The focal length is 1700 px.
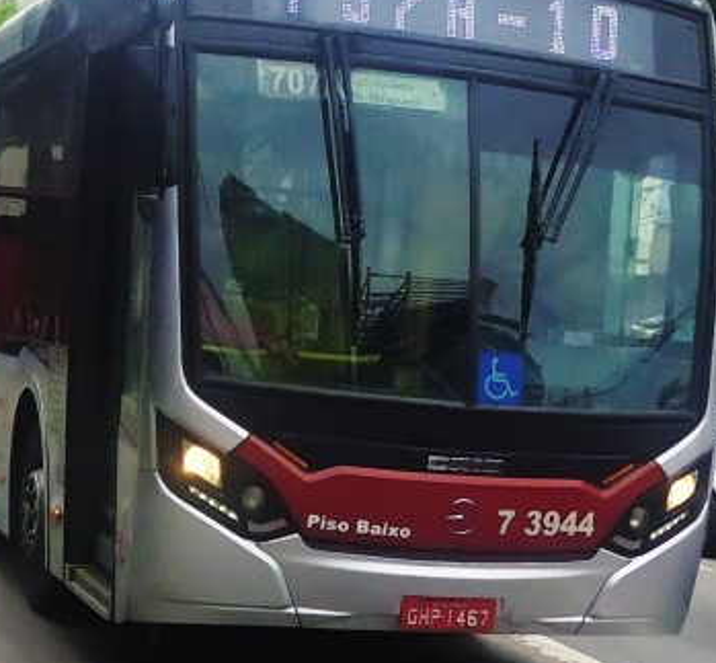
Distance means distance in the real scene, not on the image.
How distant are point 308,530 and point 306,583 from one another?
0.73 feet

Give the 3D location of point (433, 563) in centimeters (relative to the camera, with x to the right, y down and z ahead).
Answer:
(32, 98, 721)

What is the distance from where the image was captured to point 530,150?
7427mm

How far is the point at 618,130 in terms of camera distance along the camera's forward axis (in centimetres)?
765

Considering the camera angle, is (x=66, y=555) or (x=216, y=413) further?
(x=66, y=555)

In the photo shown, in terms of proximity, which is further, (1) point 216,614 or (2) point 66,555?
(2) point 66,555

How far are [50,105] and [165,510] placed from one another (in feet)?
10.0

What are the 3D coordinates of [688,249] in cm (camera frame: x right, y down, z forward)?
(150, -37, 778)

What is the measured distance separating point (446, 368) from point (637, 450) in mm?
1014

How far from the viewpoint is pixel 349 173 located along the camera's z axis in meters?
7.14

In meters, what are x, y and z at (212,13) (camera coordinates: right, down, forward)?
(-0.61, -1.34, 7.20)

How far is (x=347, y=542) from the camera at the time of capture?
280 inches

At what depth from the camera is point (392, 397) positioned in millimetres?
7124

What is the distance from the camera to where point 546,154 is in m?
7.45

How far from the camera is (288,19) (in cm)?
725

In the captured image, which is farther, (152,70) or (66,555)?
(66,555)

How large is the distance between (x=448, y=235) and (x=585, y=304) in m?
0.72

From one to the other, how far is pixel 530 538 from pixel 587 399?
2.17ft

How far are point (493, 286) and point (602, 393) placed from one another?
73 cm

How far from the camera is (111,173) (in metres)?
8.13

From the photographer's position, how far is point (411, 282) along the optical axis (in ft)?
23.5
